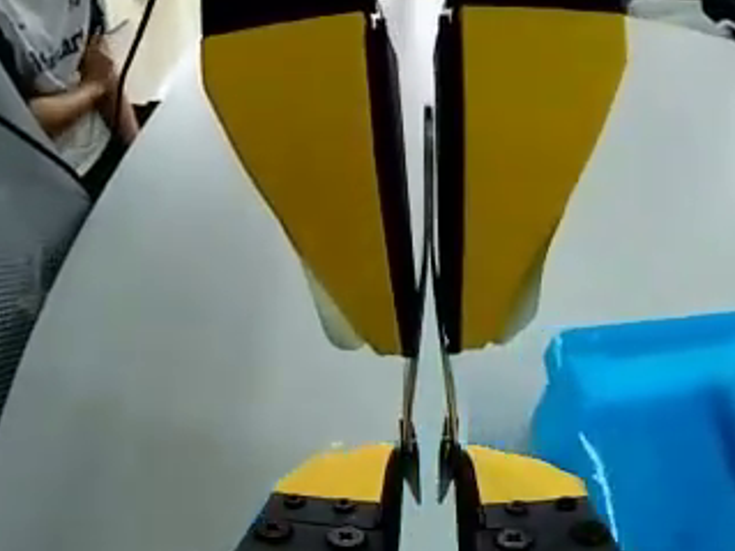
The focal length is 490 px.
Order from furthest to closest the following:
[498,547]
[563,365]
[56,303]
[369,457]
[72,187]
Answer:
1. [72,187]
2. [56,303]
3. [563,365]
4. [369,457]
5. [498,547]

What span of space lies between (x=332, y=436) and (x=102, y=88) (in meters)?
0.795

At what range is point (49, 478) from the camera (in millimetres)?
171

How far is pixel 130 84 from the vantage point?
83.88 inches

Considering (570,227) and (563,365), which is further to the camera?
(570,227)

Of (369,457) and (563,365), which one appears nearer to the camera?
(369,457)

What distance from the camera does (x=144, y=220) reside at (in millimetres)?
287

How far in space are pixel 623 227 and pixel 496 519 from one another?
260mm

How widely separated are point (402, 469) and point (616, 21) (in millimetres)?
96

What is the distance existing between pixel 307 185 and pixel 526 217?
0.027m

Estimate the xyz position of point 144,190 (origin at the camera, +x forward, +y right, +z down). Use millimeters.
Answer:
(309, -156, -55)

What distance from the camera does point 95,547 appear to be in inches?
6.03

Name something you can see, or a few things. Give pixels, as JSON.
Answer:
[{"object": "thin metal tweezers", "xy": [408, 399]}]

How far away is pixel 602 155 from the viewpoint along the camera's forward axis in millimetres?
338

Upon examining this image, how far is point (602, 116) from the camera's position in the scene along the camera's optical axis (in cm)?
5.1

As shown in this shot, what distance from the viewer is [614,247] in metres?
0.269

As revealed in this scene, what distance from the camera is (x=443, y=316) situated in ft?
0.226

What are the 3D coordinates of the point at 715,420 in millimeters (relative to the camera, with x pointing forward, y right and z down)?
(181, 161, 74)
